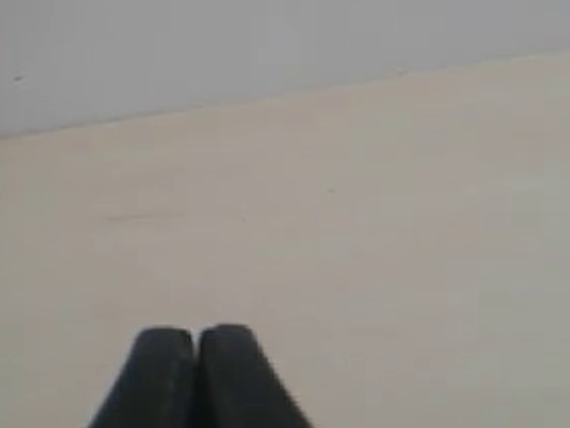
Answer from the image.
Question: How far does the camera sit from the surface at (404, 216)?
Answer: approximately 53.8 cm

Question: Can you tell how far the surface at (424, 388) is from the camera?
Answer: approximately 42.6 cm

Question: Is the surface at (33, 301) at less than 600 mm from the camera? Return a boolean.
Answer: true

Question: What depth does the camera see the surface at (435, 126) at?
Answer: approximately 62.1 cm

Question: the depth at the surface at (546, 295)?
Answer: approximately 47.1 cm

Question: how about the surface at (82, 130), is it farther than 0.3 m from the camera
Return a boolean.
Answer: true

